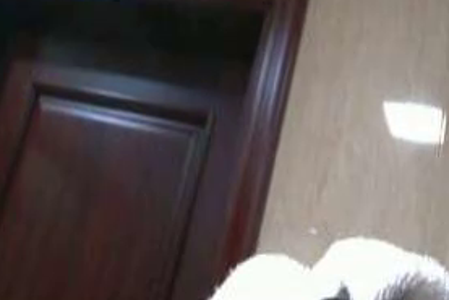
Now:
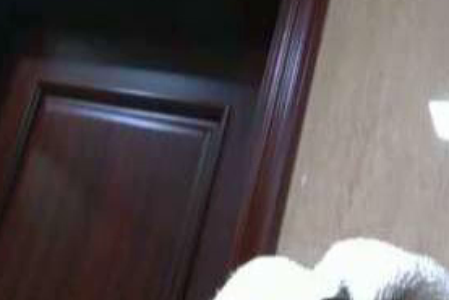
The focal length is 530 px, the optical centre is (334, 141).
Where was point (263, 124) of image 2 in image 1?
[247, 133]
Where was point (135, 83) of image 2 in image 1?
[126, 89]
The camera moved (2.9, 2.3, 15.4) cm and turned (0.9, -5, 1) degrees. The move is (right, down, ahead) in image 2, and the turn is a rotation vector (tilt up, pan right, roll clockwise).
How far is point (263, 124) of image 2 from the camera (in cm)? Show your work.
Match in image 1: (247, 133)
Lens distortion: small
Corrected for the turn = (247, 133) rotated by (-0.9, 5, -1) degrees = (294, 142)
Disparity in x = 294 - 263 = 31 px
Pixels from centre = 294 - 334 = -40 px
Depth = (focal length · move right - pixels from centre · move ahead) / disparity = (530 · 2.9 - (-40) · 15.4) / 31 = (1537 - (-616)) / 31 = 2153 / 31 = 69.5 cm
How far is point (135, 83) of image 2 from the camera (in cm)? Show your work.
Match in image 1: (126, 89)
Lens distortion: small, but non-square pixels can throw off triangulation
Estimated depth ≈ 94.0 cm
